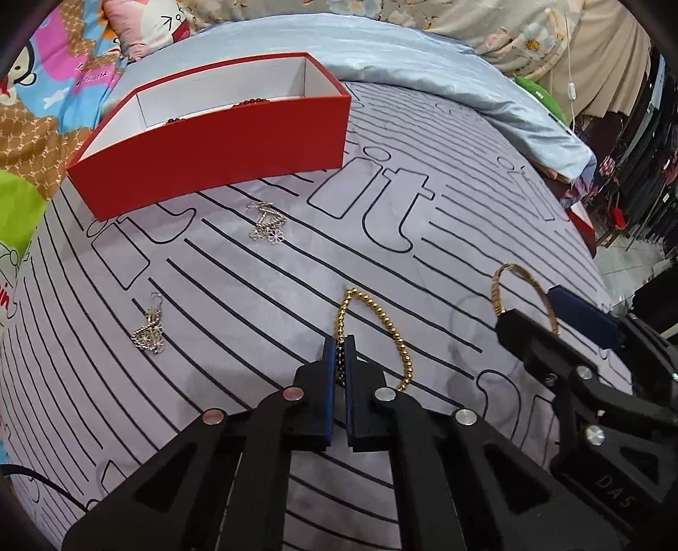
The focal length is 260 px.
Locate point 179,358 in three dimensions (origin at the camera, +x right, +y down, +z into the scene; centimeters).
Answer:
(-8.8, 4.5, 11.9)

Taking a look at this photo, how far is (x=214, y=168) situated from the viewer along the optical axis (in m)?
0.17

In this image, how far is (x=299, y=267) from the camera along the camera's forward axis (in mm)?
155

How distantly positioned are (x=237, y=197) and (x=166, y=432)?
0.16m

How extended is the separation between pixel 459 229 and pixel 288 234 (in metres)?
0.13

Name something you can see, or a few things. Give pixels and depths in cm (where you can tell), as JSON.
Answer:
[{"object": "bed", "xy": [424, 275], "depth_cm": 16.1}, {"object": "bead chain", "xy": [381, 316]}, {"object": "red box", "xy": [220, 140], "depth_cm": 14.6}]

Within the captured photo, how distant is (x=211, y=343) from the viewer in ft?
0.41

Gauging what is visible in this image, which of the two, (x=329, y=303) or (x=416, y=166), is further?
(x=416, y=166)

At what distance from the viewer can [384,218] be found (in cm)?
18.1

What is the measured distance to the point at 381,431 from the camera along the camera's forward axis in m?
0.07

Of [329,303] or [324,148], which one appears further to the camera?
[324,148]

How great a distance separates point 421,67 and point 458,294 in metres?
0.46

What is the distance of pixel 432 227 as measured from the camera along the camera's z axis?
183 mm

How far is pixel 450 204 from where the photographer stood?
0.647 feet

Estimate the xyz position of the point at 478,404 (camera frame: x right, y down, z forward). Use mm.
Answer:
(80, 74, 122)

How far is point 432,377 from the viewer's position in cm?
12.9

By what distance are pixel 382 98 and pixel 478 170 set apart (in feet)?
0.57

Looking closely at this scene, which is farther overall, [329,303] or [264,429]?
[329,303]
